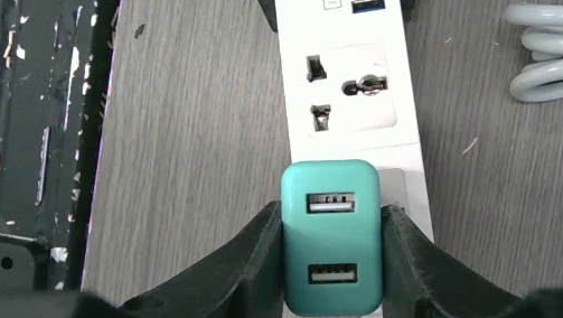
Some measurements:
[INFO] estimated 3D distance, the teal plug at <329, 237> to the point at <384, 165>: 0.065 meters.
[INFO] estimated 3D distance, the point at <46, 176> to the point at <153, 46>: 0.085 meters.
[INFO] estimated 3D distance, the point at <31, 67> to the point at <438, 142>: 0.202 meters.
